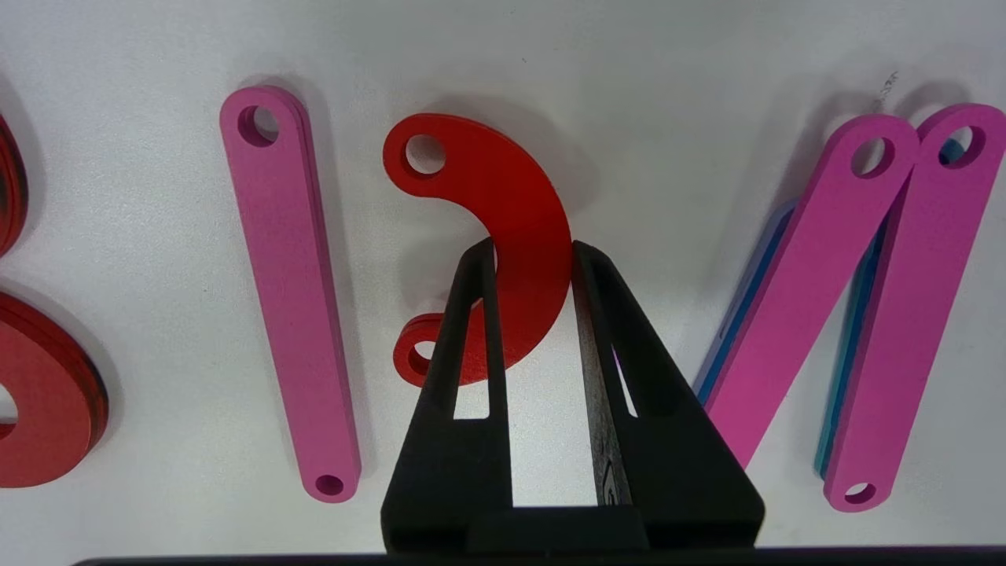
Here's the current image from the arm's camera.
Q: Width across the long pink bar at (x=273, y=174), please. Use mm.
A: 20
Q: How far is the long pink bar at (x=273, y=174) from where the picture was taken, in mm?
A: 118
